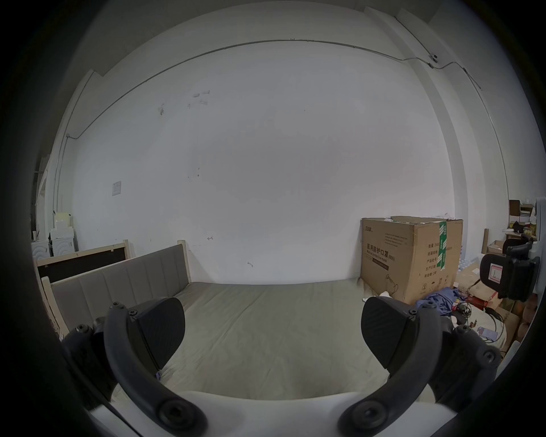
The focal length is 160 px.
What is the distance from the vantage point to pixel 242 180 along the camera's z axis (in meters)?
1.25

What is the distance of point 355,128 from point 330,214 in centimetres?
81.2

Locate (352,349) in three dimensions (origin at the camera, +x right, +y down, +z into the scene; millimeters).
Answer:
(325, 541, 468)

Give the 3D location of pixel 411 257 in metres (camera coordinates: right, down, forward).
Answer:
(0.684, 0.188, 0.593)

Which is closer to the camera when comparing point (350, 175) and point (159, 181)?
point (350, 175)

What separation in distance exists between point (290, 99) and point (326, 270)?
1.52 m

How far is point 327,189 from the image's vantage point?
3.946 ft

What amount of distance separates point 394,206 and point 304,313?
3.792 ft

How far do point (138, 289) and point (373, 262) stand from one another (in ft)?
5.10

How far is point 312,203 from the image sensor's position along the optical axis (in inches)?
47.86

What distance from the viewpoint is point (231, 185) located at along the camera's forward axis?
1252 millimetres

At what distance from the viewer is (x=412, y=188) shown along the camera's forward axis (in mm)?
1133

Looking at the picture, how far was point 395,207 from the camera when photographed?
1.16 meters

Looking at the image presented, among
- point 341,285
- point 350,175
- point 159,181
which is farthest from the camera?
point 159,181

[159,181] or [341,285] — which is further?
[159,181]

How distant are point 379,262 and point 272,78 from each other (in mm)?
1828

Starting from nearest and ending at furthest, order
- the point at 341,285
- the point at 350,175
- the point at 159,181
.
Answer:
the point at 341,285
the point at 350,175
the point at 159,181

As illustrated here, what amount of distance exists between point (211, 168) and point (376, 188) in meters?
1.41

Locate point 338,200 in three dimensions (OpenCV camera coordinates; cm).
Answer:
(51.3, -14.9, 120.0)

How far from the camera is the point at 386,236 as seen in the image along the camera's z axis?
2.727ft

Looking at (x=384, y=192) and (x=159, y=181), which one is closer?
(x=384, y=192)

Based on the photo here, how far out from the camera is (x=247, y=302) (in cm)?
95.4

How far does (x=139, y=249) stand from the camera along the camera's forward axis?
134.4cm
